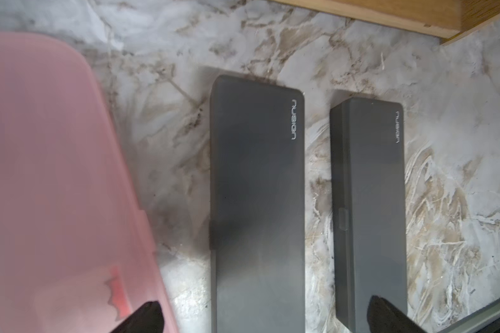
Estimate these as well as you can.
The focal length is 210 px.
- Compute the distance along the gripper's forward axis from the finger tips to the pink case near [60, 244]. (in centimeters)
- about 2.5 centimeters
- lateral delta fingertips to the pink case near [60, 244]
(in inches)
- 4.2 inches left
